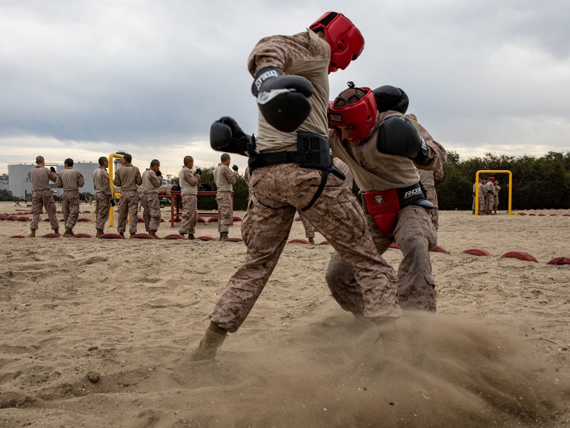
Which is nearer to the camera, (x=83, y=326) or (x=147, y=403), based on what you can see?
(x=147, y=403)

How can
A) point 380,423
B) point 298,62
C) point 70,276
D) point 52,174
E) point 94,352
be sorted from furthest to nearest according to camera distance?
point 52,174, point 70,276, point 94,352, point 298,62, point 380,423

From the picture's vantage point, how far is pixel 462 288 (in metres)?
5.05

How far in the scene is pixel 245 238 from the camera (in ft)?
9.61

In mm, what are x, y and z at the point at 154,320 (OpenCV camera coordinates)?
(-1117, 914, 4106)

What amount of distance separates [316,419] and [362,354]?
766 mm

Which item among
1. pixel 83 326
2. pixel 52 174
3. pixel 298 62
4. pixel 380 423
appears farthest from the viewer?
pixel 52 174

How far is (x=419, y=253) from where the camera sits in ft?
10.5

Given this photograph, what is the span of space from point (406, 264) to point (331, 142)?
3.32 feet

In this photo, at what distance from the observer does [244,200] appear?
72.1ft

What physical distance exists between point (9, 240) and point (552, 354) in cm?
954

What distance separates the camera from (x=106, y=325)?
3.92m

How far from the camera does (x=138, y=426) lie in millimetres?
2208

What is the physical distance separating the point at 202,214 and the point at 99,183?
13.3 ft

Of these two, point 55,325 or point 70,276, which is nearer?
point 55,325

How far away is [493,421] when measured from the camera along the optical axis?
7.31ft

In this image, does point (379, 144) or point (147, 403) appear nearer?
point (147, 403)

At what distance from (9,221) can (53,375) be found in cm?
1671

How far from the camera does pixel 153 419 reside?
2.26 meters

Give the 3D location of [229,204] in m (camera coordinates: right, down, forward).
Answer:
(-1.31, -0.23, 11.24)

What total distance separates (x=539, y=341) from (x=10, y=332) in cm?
391

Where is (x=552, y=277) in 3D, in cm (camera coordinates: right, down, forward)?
(301, 72, 536)

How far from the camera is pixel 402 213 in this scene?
3414 millimetres
